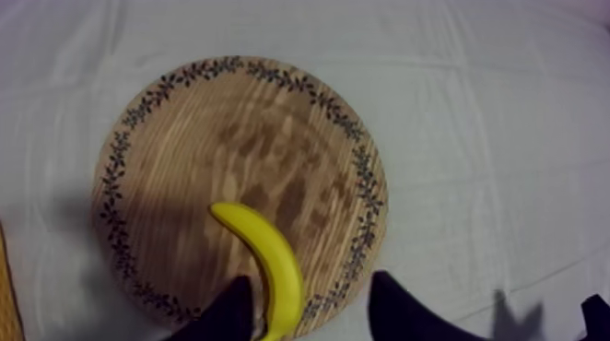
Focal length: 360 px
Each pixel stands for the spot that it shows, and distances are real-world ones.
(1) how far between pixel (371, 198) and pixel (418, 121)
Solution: about 131 mm
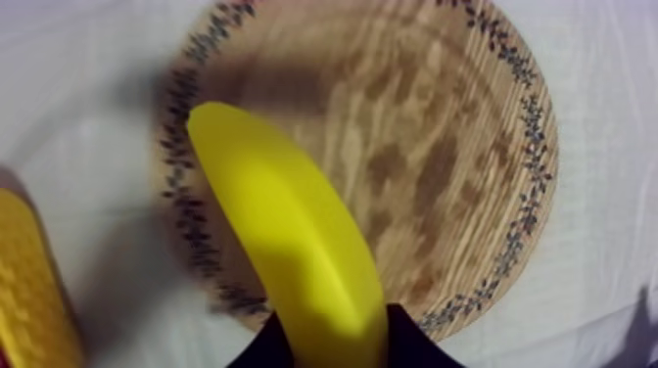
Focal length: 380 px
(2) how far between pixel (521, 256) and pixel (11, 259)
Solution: about 407 mm
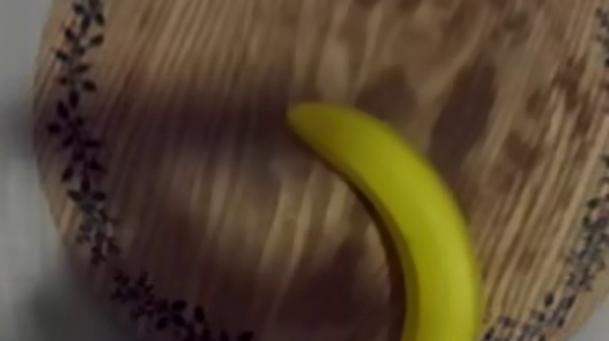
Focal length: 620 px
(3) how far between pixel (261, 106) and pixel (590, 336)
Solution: about 207 mm
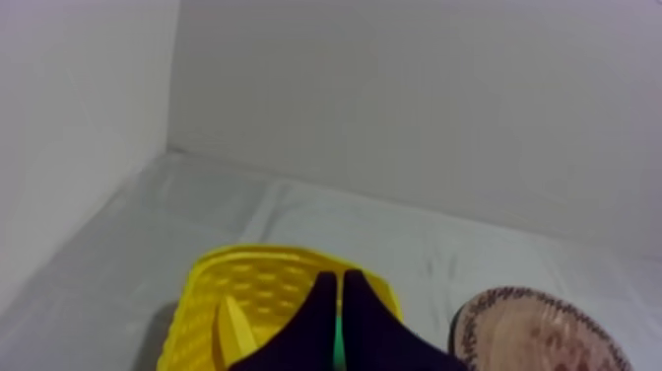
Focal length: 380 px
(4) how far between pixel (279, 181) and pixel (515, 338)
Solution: about 497 mm
